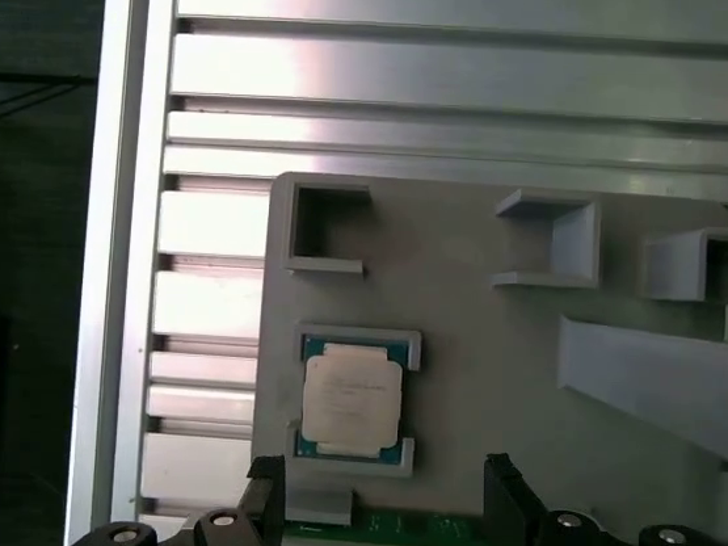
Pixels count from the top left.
The surface at (337,379) is at a depth of 23.3 cm.
The depth of the cpu at (349,400) is 23.3 cm.
The grey tray at (487,368) has a depth from the camera of 24.8 cm.
Along the camera's viewing axis, the surface at (244,433) is 25.6 cm out.
Of the surface at (255,495) and the surface at (631,103), the one with the larger depth is the surface at (631,103).
From the viewpoint of this photo, the surface at (268,225) is 25.2 cm away.
The estimated depth of the surface at (81,154) from the camera is 110.1 cm.
The camera sees the surface at (81,327) at a depth of 25.5 cm.
